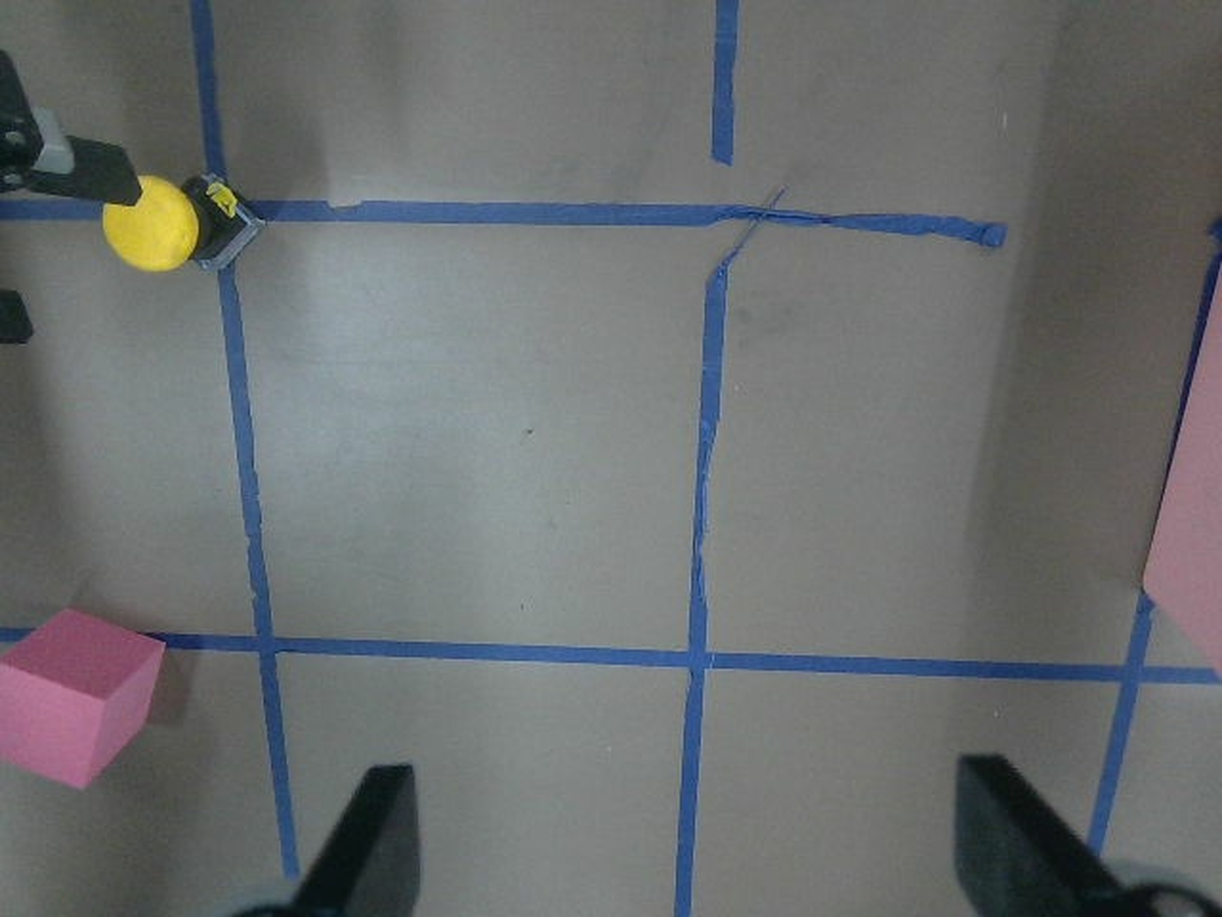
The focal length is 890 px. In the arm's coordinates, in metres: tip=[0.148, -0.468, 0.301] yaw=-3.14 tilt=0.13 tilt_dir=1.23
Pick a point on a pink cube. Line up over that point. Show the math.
Pink cube: at (79, 682)
Where the gripper would land: (668, 441)
Offset right in the picture: about -0.306 m
Offset up in the picture: about -0.117 m
Picture right, in the arm's axes = (cos(yaw), sin(yaw)) = (cos(-3.14), sin(-3.14)) = (-1.000, -0.002)
Picture up, in the arm's axes = (-sin(yaw), cos(yaw)) = (0.002, -1.000)
Move = offset right * picture right + offset up * picture up = -0.306 * (-1.000, -0.002) + (-0.117) * (0.002, -1.000) = (0.306, 0.118) m
Target = tip + move = (0.148, -0.468) + (0.306, 0.118) = (0.454, -0.350) m
Distance to move = sqrt(0.306^2 + 0.118^2) = 0.328 m
Already lined up (within 0.02 m)? 0.328 >= 0.02, so no
